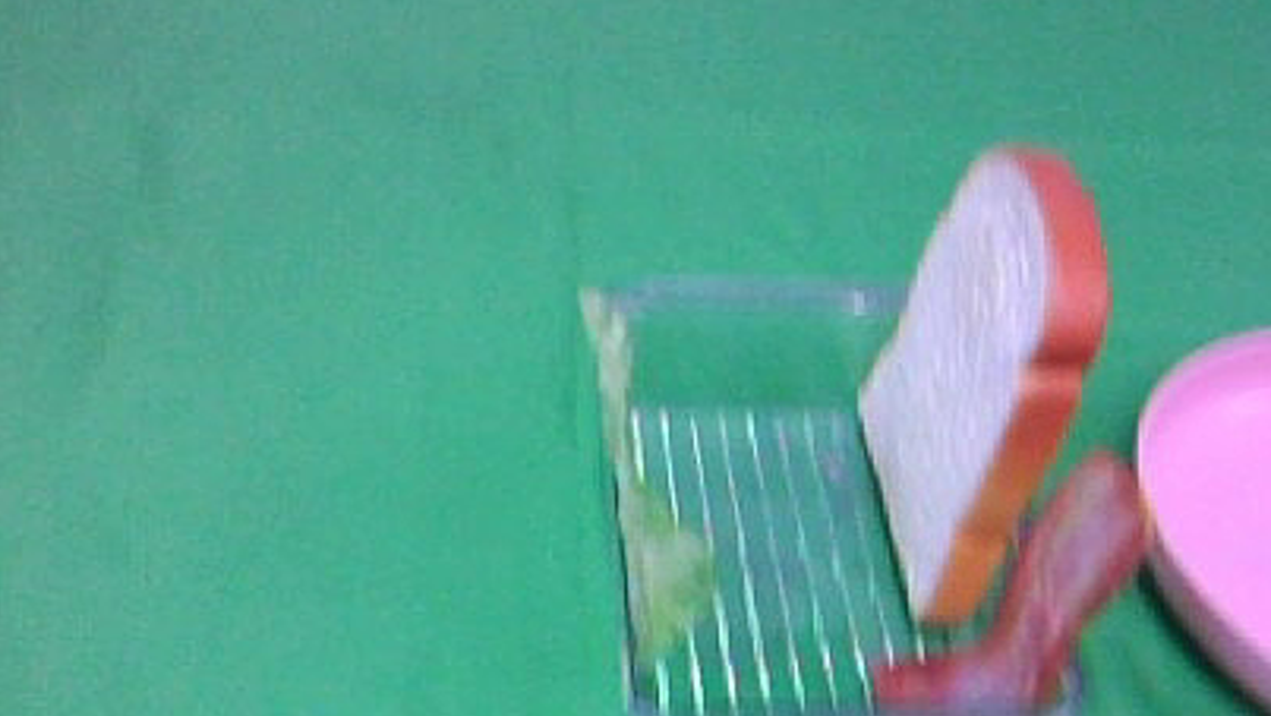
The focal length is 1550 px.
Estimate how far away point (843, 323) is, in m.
0.601
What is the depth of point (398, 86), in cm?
74.8
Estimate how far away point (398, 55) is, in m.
0.770
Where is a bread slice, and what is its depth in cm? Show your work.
Pixel: (969, 395)
Edges: (897, 557), (1072, 172)
Size in the image = √((1072 - 897)² + (557 - 172)²) = 423 px
Real size ≈ 14.3 cm
Distance from the camera = focal length × real size / size in the image = 1550 × 14.3 / 423 = 52.4 cm
